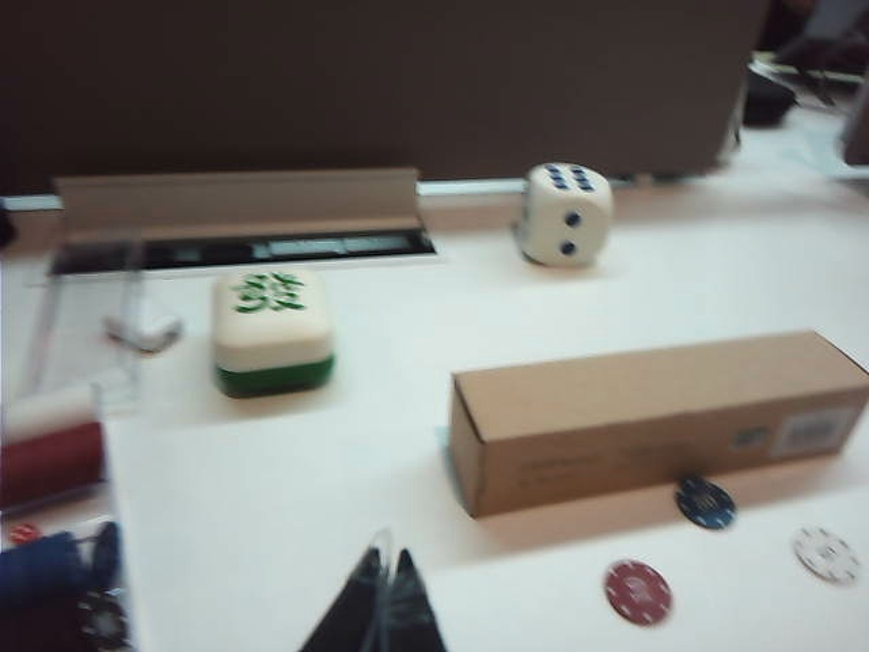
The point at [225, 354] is 4.2 cm above the table.
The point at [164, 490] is 0.0 cm above the table.
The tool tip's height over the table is 24.5 cm.
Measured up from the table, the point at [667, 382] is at 6.7 cm.
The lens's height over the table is 33.3 cm.
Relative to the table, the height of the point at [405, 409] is 0.0 cm.
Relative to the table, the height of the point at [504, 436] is 6.7 cm.
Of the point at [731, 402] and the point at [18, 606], the point at [18, 606] is lower.
